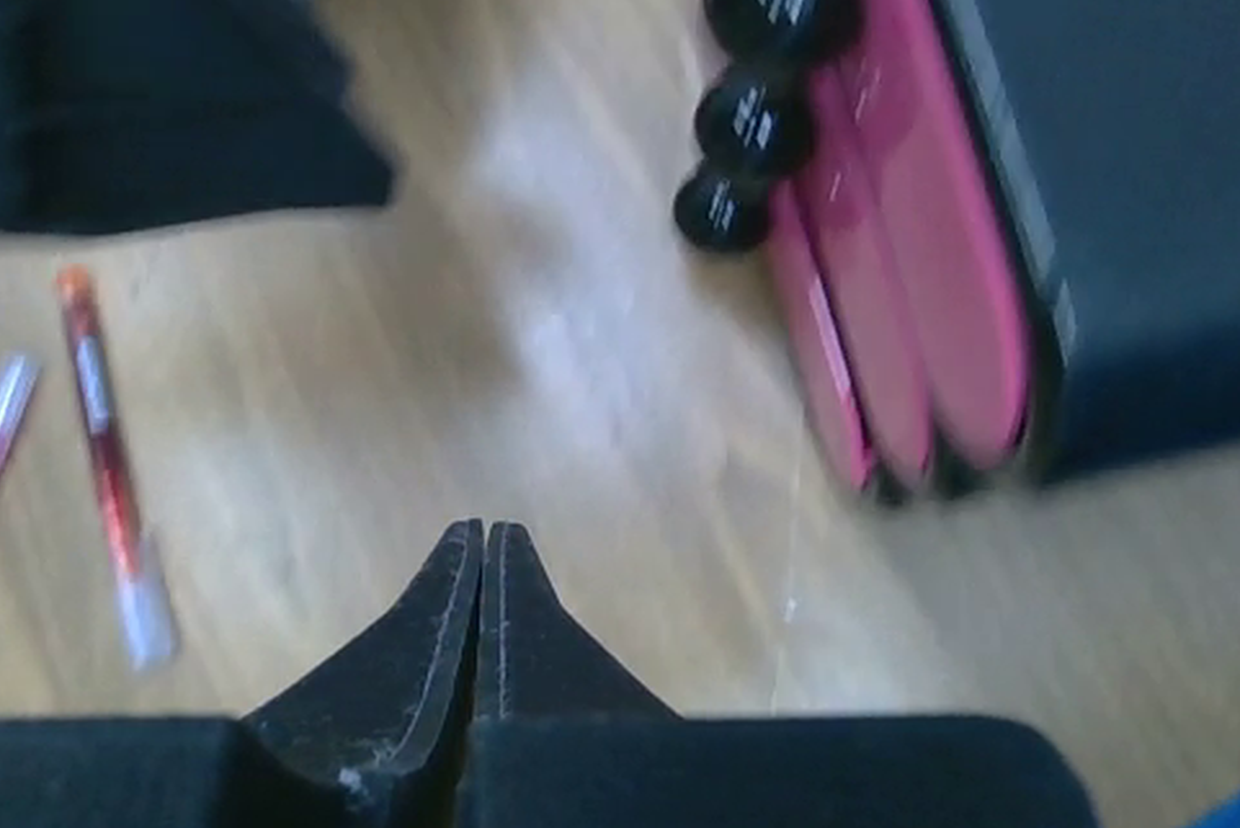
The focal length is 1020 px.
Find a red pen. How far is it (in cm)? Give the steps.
Location: (145, 607)
Endpoints: (68, 270), (156, 665)
Apparent size = √((156 − 68)² + (665 − 270)²) = 405 px
True size ≈ 14.5 cm
Depth = focal length × true size ÷ apparent size = 1020 × 14.5 ÷ 405 = 36.5 cm
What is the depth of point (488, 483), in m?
0.340
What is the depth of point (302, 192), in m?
0.208
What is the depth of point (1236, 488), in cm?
30.7
